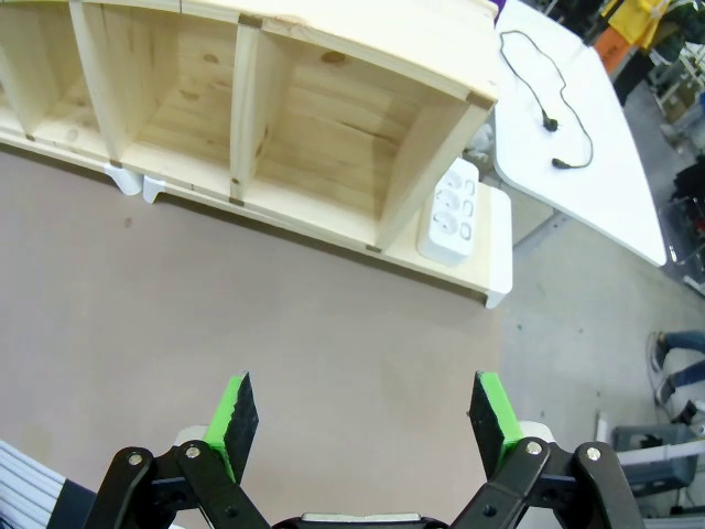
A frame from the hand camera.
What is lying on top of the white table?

A black cable

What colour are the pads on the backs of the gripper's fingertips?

Bright green

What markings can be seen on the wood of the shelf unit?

The pale wood shows grain lines and darker brown knots.

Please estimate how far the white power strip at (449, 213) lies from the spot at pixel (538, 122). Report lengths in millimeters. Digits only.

586

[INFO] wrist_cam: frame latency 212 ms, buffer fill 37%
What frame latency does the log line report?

The log line reports a frame latency of 212 ms.

